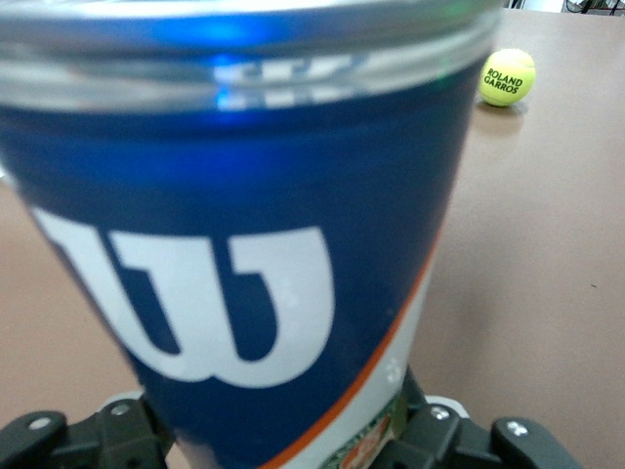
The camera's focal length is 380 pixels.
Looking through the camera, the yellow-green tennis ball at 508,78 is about 18 inches away.
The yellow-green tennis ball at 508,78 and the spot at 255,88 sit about 19 inches from each other.
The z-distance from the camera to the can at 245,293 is 3 inches.
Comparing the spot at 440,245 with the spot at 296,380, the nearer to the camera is the spot at 296,380.
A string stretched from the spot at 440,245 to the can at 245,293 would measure 10 inches.
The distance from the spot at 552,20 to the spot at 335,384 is 41 inches.
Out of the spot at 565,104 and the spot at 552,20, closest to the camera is the spot at 565,104.
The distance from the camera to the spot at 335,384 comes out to 4 inches.
